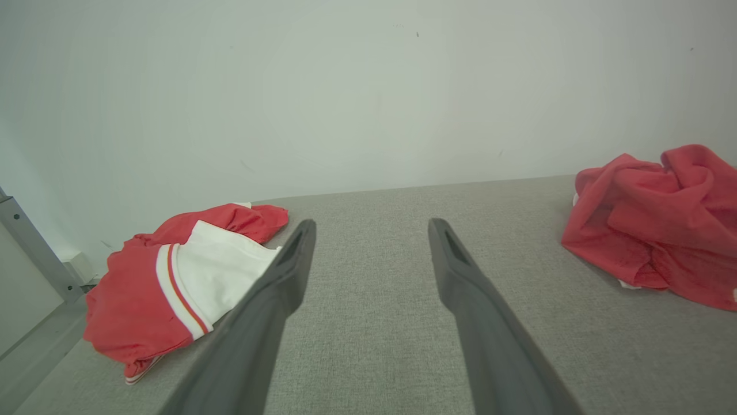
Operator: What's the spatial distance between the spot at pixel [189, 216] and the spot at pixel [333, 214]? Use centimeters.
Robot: roughly 19.7 centimeters
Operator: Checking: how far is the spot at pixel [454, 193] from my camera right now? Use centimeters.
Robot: roughly 44.4 centimeters
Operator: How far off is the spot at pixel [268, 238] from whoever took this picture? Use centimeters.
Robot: roughly 37.5 centimeters
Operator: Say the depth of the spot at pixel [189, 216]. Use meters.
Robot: roughly 0.377 meters
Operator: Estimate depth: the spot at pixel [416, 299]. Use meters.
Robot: roughly 0.258 meters
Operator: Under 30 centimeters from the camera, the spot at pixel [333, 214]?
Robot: no
